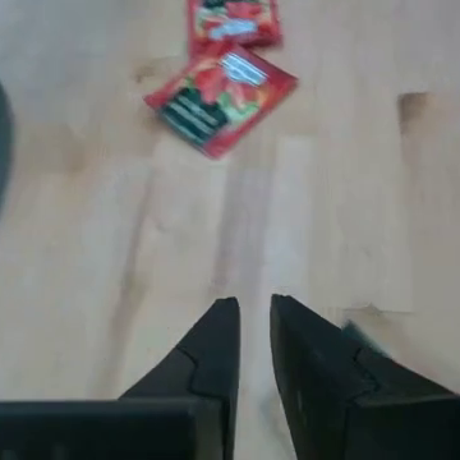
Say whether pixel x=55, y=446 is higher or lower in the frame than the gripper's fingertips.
lower
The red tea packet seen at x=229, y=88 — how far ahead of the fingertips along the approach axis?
182 millimetres
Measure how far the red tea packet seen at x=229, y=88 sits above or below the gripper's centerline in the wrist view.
up by 53 millimetres
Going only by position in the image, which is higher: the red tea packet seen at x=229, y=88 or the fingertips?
the red tea packet seen at x=229, y=88
